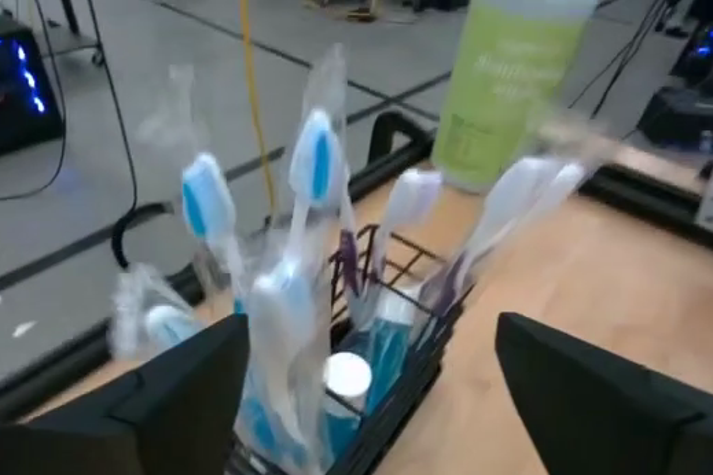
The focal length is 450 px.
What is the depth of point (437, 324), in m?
0.229
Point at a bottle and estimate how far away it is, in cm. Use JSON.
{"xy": [522, 32], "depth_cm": 37.2}
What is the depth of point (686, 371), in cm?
33.4
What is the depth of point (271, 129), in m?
2.257
